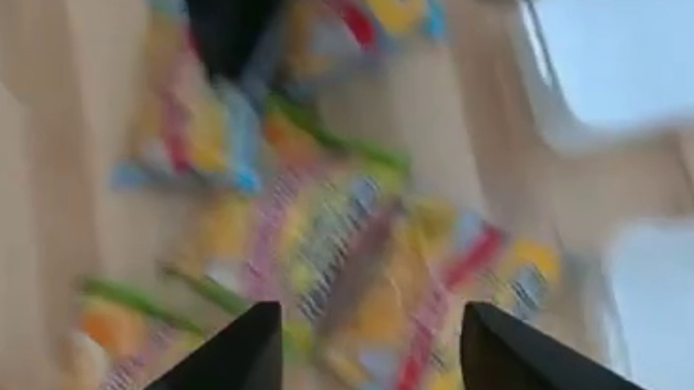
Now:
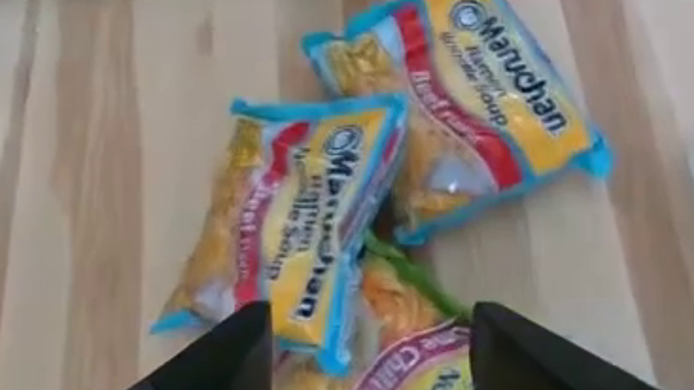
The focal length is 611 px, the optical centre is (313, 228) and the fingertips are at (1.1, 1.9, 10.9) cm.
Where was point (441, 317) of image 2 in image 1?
[323, 147]
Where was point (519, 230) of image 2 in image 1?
[380, 83]
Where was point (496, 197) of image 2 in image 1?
[360, 59]
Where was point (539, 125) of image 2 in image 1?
out of view
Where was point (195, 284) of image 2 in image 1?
[136, 145]
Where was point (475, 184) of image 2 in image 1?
[343, 48]
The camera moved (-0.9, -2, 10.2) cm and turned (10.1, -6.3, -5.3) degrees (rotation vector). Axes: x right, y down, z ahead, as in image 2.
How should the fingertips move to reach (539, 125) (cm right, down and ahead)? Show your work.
Match in image 1: out of view, so can't triangulate
Estimated depth ~ 30.9 cm
Right of the camera = (x - centre x) * depth / focal length = (539 - 313) * 30.9 / 611 = 11.4 cm
Down from the camera = (y - centre y) * depth / focal length = (125 - 228) * 30.9 / 611 = -5.2 cm
From the fingertips = (right, down, depth) - fingertips = (11.4, -5.2, 30.9) - (1.1, 1.9, 10.9) = (10.3, -7.1, 20.0) cm
Would closing now pinch that exact spot? no
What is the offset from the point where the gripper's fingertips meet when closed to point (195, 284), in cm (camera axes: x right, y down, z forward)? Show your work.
Match in image 1: (136, 145)
Lens distortion: small
With the camera's turn undone = (136, 145) rotated by (-10.1, 6.3, 5.3) degrees = (211, 242)
Shift in y = 242 - 284 = -42 px
Pixels from centre = 242 - 228 = 14 px
Depth = (focal length * move down - pixels from centre * move ahead) / shift = (611 * (-2) - 14 * 10.2) / (-42) = (-1222 - 142.8) / (-42) = -1364.8 / (-42) = 32.5 cm
Right of the camera = (x - centre x) * depth / focal length = (195 - 313) * 32.5 / 611 = -6.3 cm
Down from the camera = (y - centre y) * depth / focal length = (284 - 228) * 32.5 / 611 = 3.0 cm
From the fingertips = (right, down, depth) - fingertips = (-6.3, 3.0, 32.5) - (1.1, 1.9, 10.9) = (-7.4, 1.1, 21.6) cm
Would closing now pinch that exact spot? no
